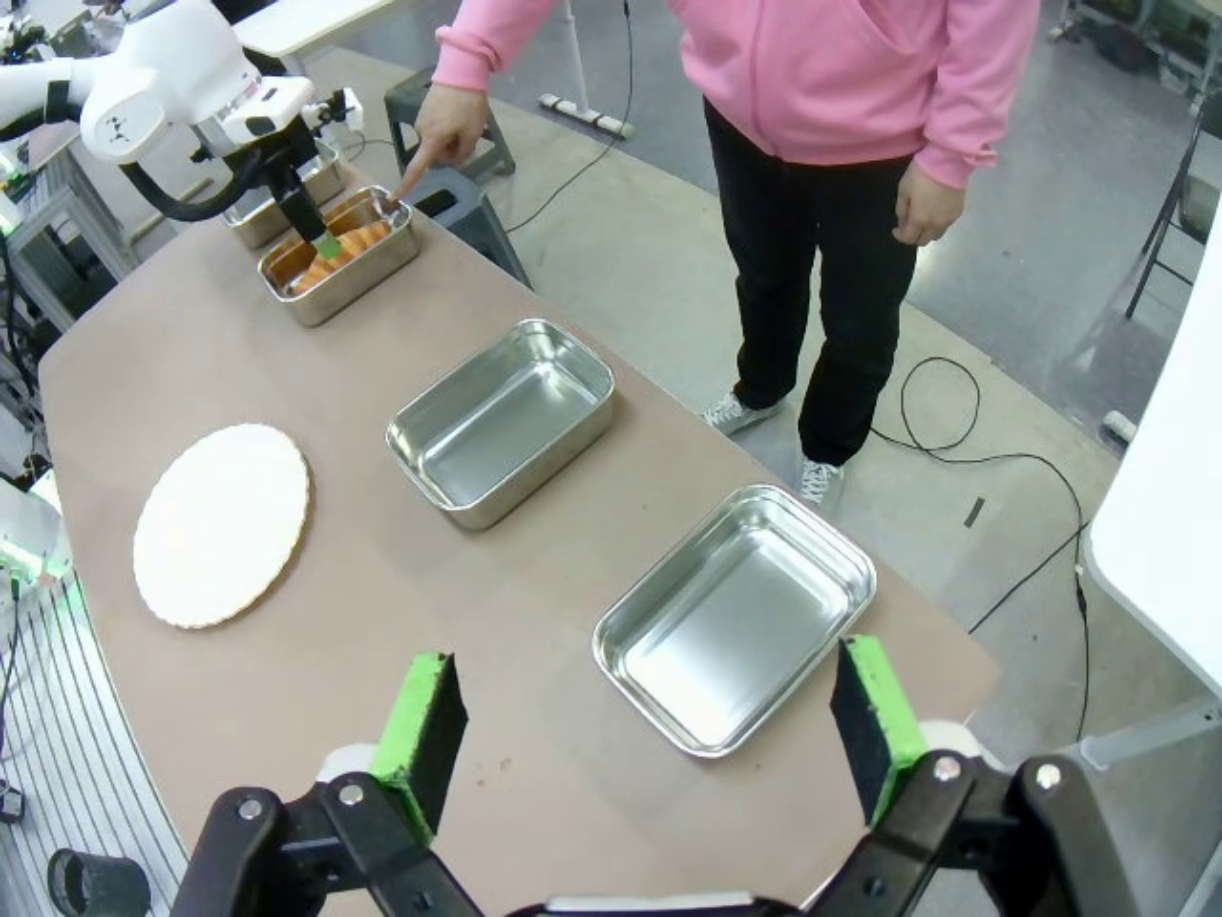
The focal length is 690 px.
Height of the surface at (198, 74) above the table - 334mm.
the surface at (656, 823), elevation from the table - 0mm.
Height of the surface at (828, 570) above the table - 18mm.
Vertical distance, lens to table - 499mm.
